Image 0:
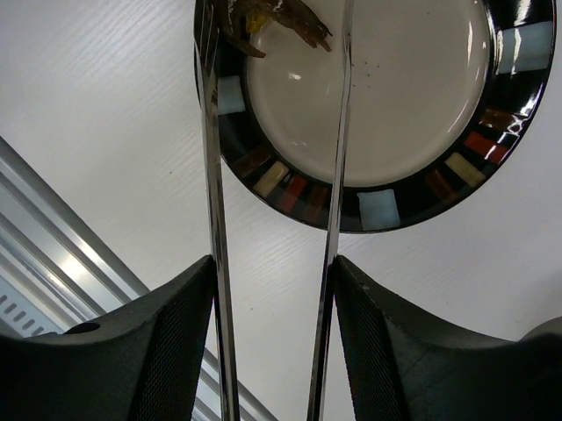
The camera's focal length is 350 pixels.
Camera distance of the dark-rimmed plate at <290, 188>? 25.1 centimetres
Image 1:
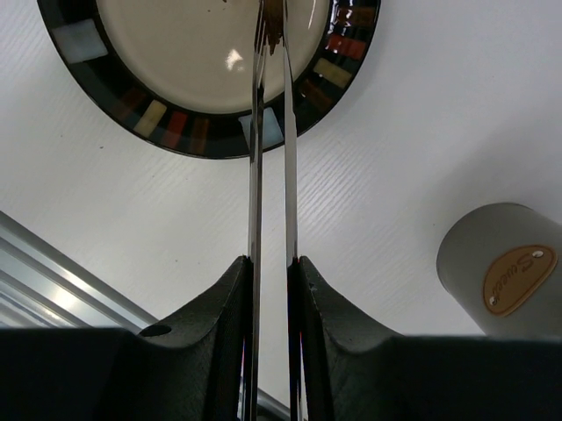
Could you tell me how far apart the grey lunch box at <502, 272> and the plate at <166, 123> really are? 26.3 centimetres
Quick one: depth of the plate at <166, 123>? 25.3 centimetres
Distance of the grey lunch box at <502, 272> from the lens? 23.9 centimetres
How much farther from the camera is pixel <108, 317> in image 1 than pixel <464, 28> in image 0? 11.7 centimetres
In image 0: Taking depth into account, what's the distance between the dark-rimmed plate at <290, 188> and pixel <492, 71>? 15.3 centimetres
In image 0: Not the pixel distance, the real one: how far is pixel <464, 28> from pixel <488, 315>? 23.5 centimetres
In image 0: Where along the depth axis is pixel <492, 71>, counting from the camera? 22.2 centimetres
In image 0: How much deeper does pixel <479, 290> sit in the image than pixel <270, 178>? 4.4 centimetres
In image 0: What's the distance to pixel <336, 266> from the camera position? 13.9 centimetres
